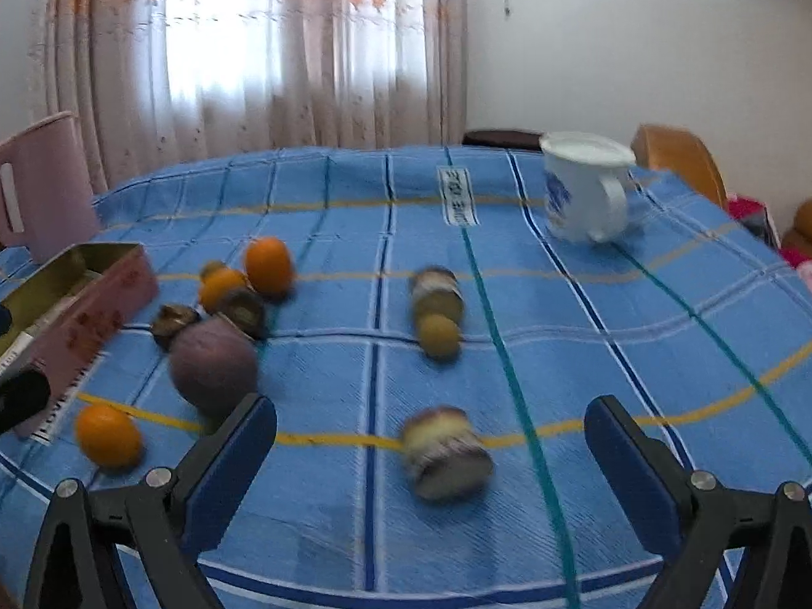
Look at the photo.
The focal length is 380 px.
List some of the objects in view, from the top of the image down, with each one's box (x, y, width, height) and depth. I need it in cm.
- white enamel mug: [540, 132, 96, 111], 33.2 cm
- orange fruit: [244, 236, 50, 61], 26.0 cm
- orange fruit: [198, 267, 50, 47], 24.2 cm
- small yellow fruit: [417, 314, 44, 47], 21.5 cm
- purple round fruit: [169, 317, 90, 100], 15.6 cm

